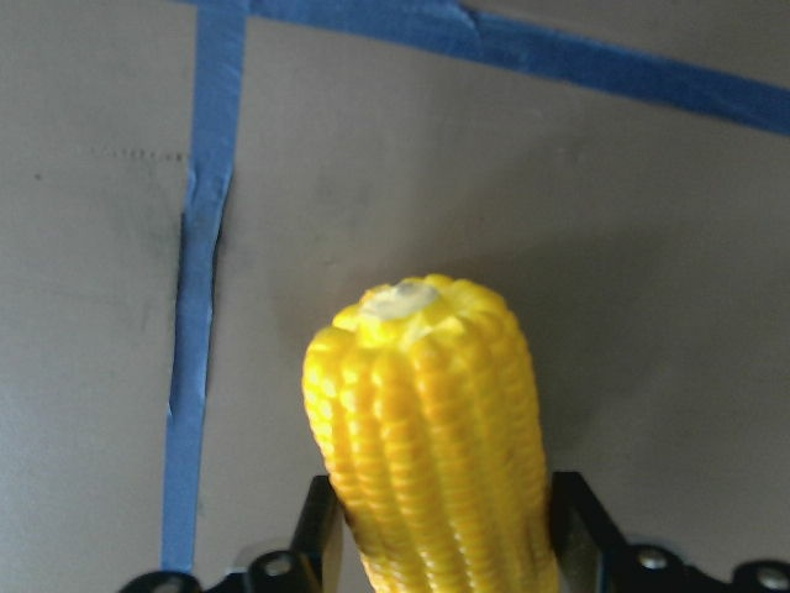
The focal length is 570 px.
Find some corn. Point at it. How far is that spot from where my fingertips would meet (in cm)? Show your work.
Where the fingertips would meet: at (442, 503), depth: about 16.0 cm
Corn: at (421, 395), depth: about 11.0 cm
Forward = object depth - fingertip depth = 11.0 - 16.0 = -5.0 cm
Right of the fingertips: about -0.8 cm
Down from the fingertips: about -3.9 cm
Distance = sqrt(forward^2 + right^2 + down^2) = sqrt((-5.0)^2 + (-0.8)^2 + (-3.9)^2) = 6.4 cm
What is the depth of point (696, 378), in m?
0.164
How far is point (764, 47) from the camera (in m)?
0.127
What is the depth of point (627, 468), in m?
0.177
